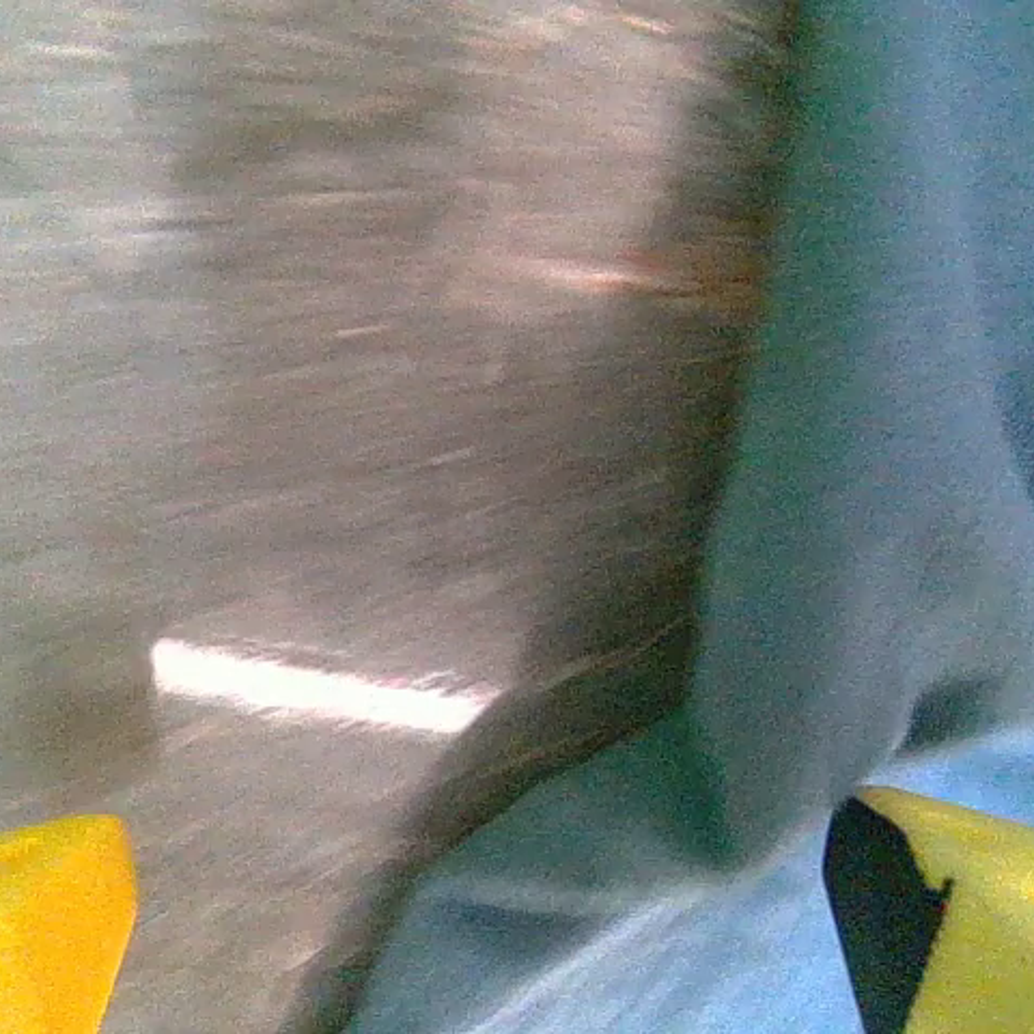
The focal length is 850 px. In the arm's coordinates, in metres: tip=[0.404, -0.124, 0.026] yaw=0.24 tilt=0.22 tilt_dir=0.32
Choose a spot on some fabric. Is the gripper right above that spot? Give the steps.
Fabric: pixel (933, 615)
Spot straight below the gripper: (448, 736)
Gap right in the picture ≈ 0.057 m
Gap up in the picture ≈ 0.018 m
Picture right, in the arm's axes = (cos(yaw), sin(yaw)) = (cos(0.24), sin(0.24)) = (0.971, 0.238)
Picture up, in the arm's axes = (-sin(yaw), cos(yaw)) = (-0.238, 0.971)
Move = gap right * picture right + gap up * picture up = 0.057 * (0.971, 0.238) + 0.018 * (-0.238, 0.971) = (0.051, 0.031) m
Target = tip + move = (0.404, -0.124) + (0.051, 0.031) = (0.455, -0.093) m
Distance to move = sqrt(0.051^2 + 0.031^2) = 0.060 m
Lined up (within 0.02 m)? 0.060 >= 0.02, so no
